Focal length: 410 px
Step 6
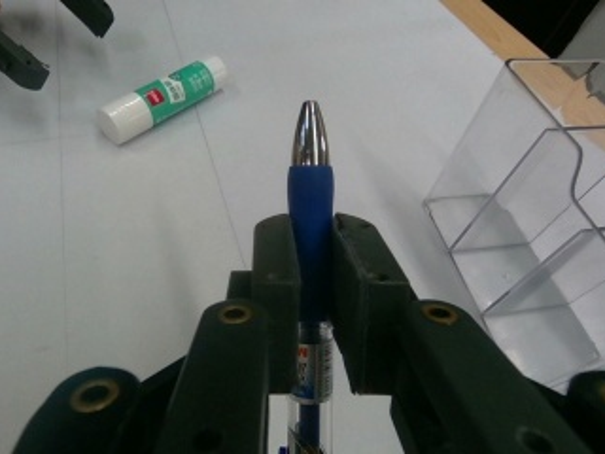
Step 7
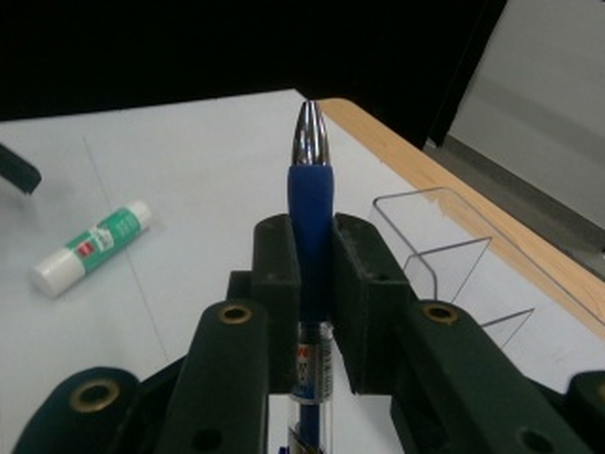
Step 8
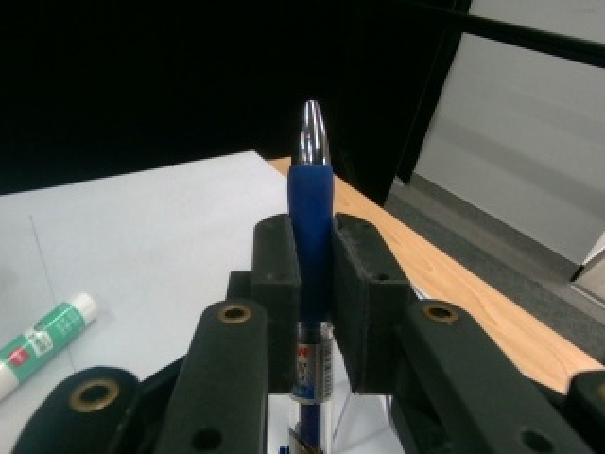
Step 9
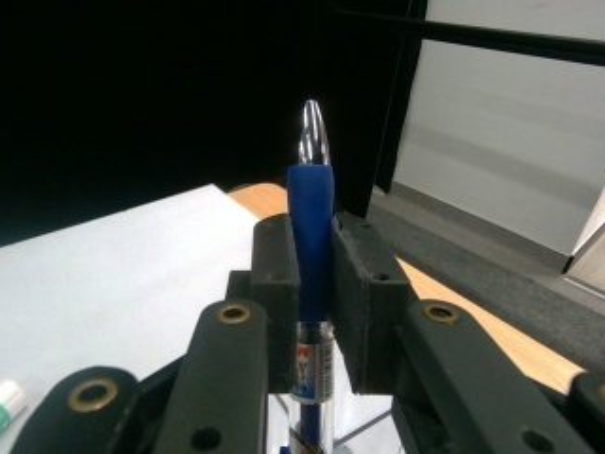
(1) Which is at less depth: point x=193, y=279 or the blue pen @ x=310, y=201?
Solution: the blue pen @ x=310, y=201
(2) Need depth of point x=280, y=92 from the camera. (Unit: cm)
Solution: around 119.7 centimetres
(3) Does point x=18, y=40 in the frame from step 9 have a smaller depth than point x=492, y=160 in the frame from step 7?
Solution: yes
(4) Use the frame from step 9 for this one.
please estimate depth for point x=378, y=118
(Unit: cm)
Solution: around 126.6 centimetres
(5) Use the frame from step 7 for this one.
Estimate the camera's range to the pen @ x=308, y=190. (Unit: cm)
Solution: around 9.5 centimetres
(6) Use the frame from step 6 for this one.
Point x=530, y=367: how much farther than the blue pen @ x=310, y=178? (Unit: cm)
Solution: around 10.7 centimetres
